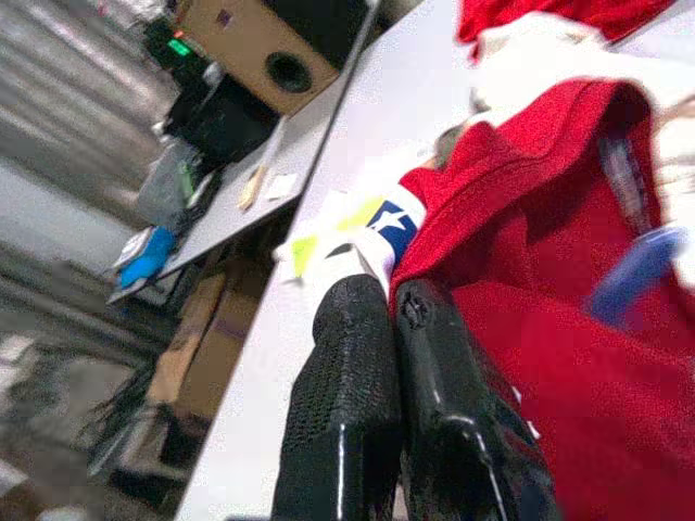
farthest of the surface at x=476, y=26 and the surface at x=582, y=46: The surface at x=476, y=26.
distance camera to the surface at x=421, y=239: 9.1 centimetres.
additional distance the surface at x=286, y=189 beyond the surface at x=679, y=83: 57.7 centimetres.
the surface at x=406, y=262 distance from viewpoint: 9.1 centimetres.
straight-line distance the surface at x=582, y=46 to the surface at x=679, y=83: 12.8 centimetres.
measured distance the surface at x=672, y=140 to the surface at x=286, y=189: 66.3 centimetres.
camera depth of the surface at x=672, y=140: 25.1 centimetres.
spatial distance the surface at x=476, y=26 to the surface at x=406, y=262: 53.9 centimetres.
